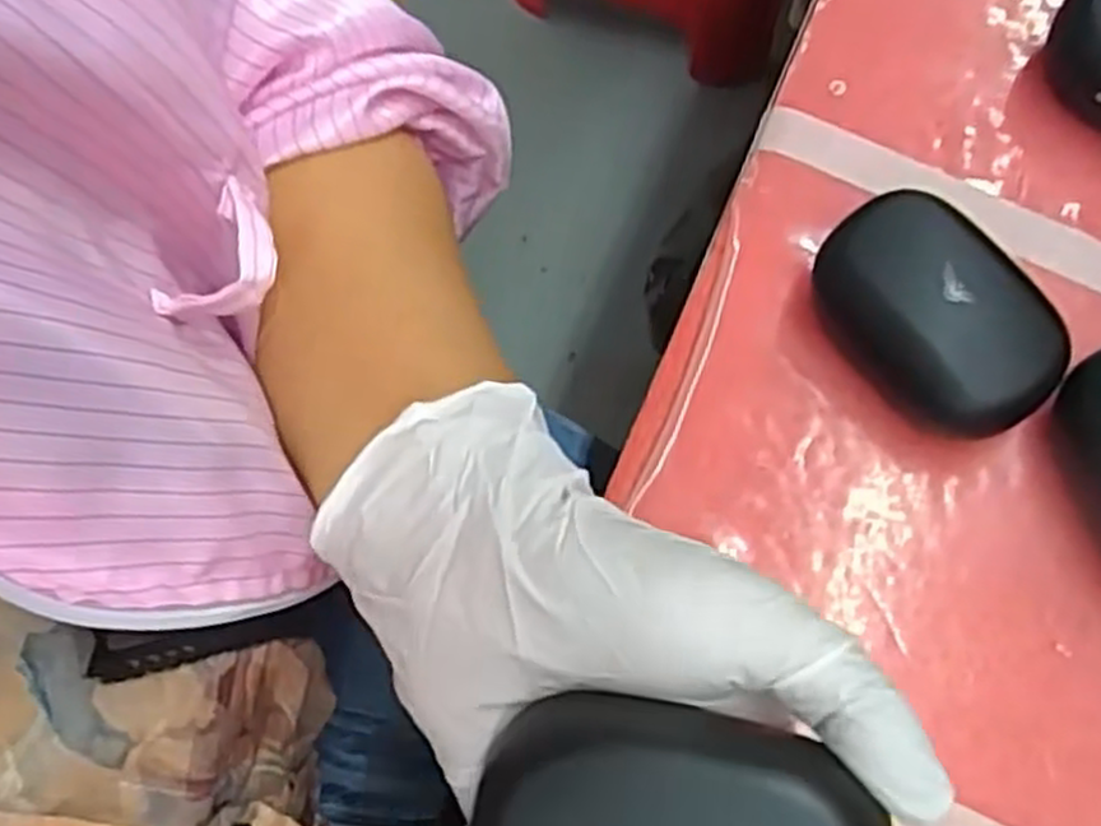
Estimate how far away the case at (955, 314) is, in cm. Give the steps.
Opposite edges: (841, 221), (1034, 414)
True size ≈ 9.0 cm
Size in pixels = sqrt((1034 - 841)^2 + (414 - 221)^2) = 273 px
Focal length ≈ 950 px
Depth = focal length * true size / size in pixels = 950 * 9.0 / 273 = 31.3 cm
